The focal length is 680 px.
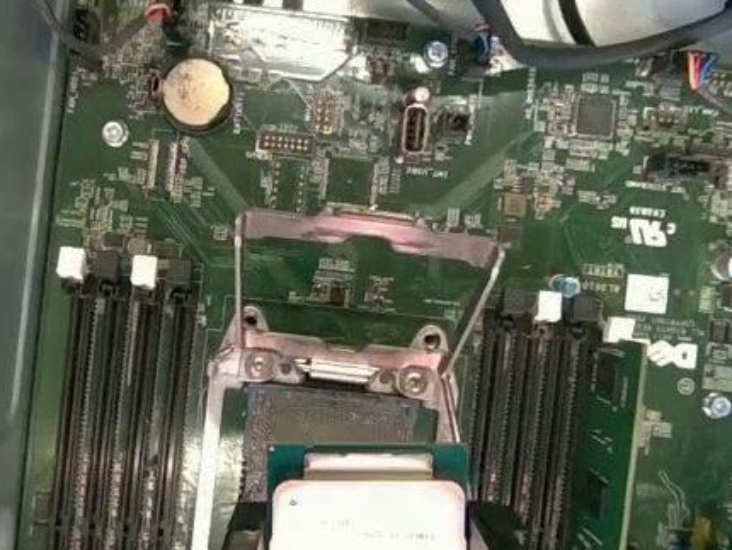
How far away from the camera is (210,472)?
0.20 metres

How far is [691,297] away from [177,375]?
0.537ft

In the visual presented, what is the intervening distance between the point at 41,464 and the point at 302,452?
9.8 cm

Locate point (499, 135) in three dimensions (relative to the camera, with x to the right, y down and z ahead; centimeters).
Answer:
(4.2, -4.4, 21.4)

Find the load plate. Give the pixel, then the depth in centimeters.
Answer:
[365, 252], 21.0 centimeters

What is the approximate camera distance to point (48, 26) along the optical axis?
0.619 feet

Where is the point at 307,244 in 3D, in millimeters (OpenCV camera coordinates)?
(-18, -9, 209)

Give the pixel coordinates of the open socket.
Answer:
(315,423)

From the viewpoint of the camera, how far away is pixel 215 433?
0.20 metres

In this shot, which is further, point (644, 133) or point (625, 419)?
point (644, 133)

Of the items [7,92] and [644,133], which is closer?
[7,92]

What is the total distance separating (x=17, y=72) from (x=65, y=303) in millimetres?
68

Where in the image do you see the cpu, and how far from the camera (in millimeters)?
[365,542], 148 millimeters

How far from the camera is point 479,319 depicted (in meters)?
0.21

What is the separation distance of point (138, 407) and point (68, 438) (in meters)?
0.02

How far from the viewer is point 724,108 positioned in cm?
20.5

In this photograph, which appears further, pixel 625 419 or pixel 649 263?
pixel 649 263

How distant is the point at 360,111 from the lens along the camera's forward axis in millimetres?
210

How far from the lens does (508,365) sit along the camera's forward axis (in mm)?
212

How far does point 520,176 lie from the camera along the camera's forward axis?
0.21 metres
